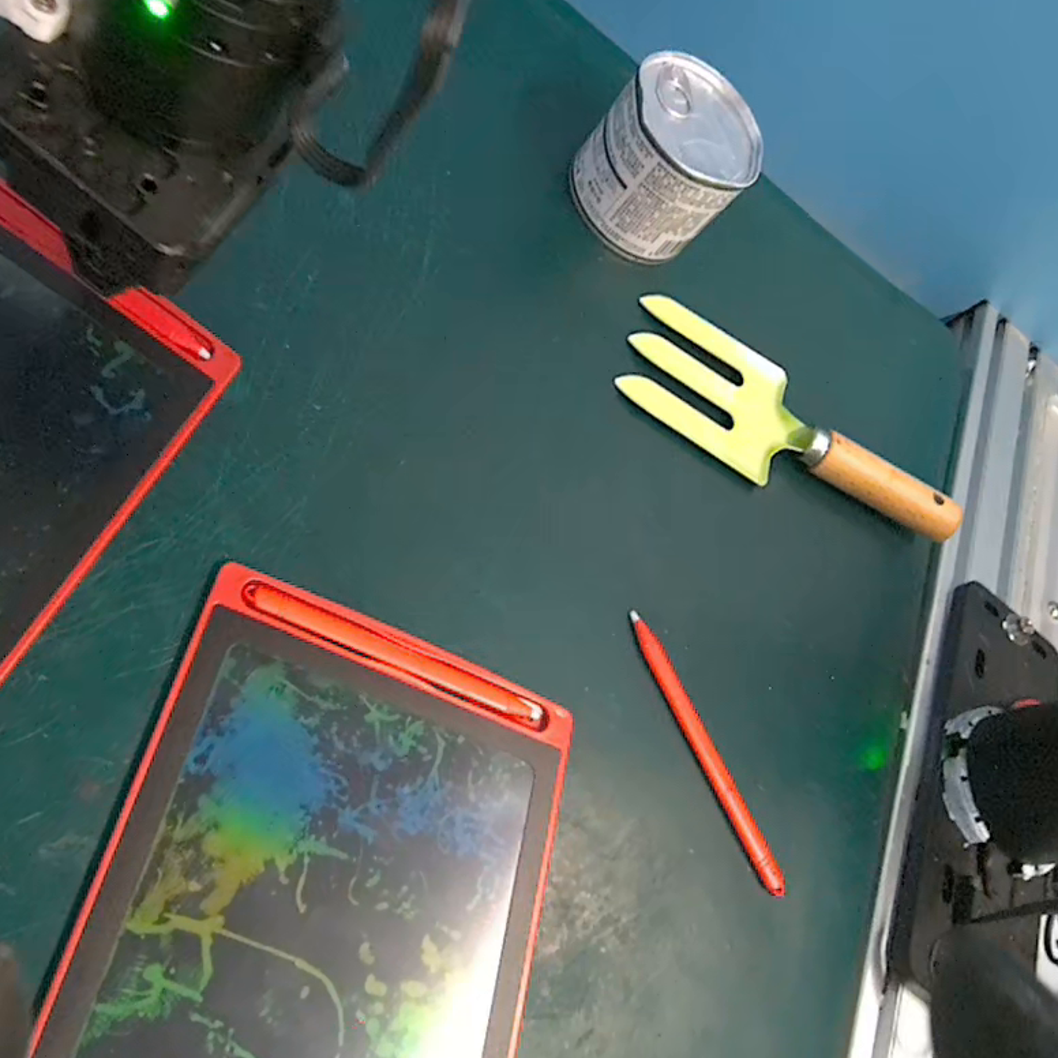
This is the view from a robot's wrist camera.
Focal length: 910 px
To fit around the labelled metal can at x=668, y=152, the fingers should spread 9.3 centimetres.
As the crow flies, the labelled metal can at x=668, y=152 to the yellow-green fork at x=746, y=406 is 12.1 centimetres.
